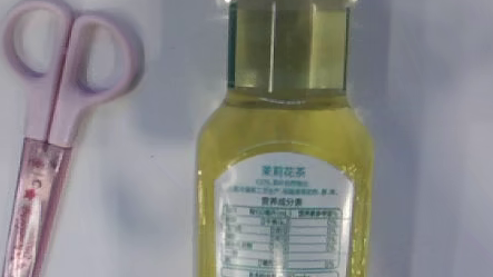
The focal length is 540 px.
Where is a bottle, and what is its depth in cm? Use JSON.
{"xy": [286, 150], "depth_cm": 16.5}
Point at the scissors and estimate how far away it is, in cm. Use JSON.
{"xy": [61, 100], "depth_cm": 21.9}
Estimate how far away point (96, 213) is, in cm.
23.3
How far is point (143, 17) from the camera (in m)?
0.217
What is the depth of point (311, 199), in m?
0.166
